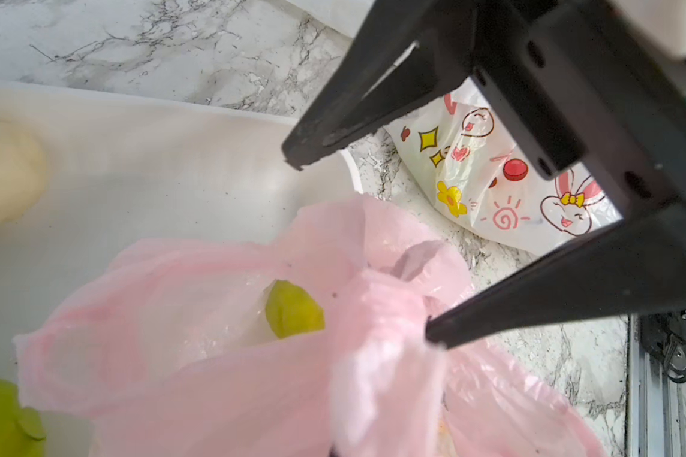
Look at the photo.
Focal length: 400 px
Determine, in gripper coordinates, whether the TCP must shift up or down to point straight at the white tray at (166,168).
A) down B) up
A

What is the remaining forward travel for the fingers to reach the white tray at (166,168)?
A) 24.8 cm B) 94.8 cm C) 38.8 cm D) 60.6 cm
A

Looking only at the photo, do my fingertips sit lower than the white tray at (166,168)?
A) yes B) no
A

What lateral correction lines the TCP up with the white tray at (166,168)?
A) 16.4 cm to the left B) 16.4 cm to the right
A

